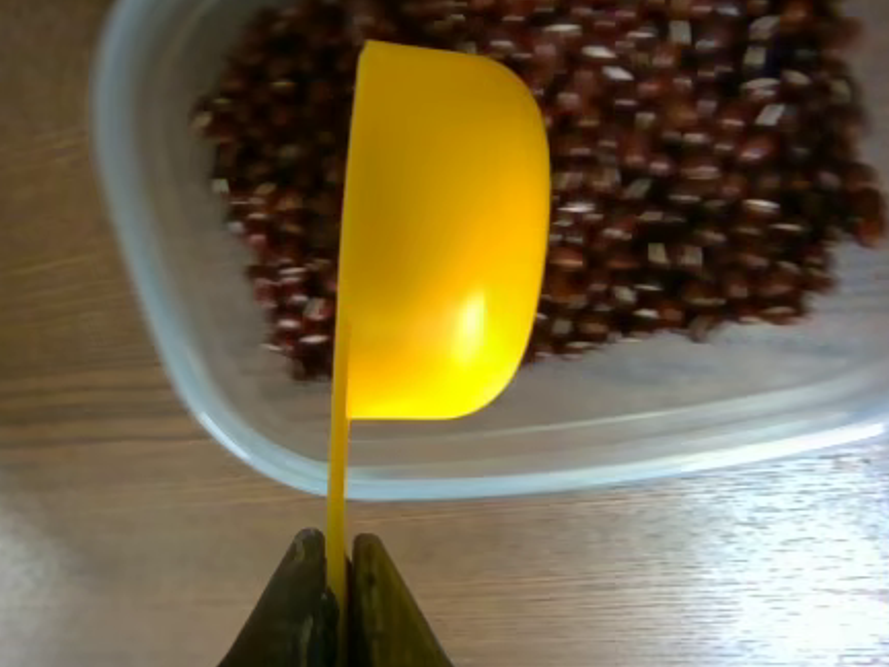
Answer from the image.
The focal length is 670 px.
(1) Before grasping the yellow scoop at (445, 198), should you move the gripper right? (yes/no)
Solution: yes
(2) how far ahead along the gripper direction is the yellow scoop
(in cm)
Solution: 2.9 cm
(3) Up or down from the gripper's aim in the wrist cam: how far to the yellow scoop in cm?
Solution: up: 4.5 cm
